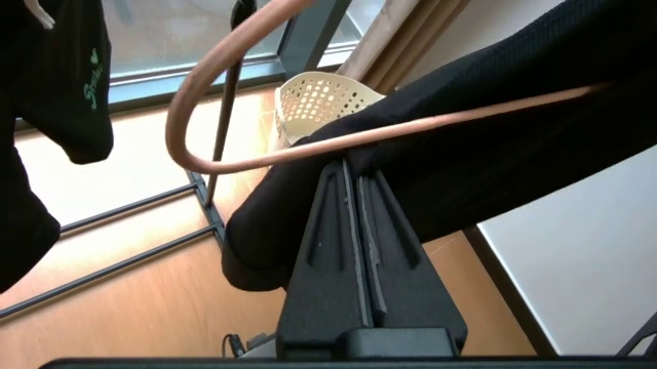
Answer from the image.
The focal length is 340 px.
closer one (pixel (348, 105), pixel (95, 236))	pixel (95, 236)
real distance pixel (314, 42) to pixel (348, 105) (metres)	0.26
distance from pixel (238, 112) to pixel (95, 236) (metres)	0.69
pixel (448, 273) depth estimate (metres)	1.40
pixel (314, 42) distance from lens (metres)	1.22
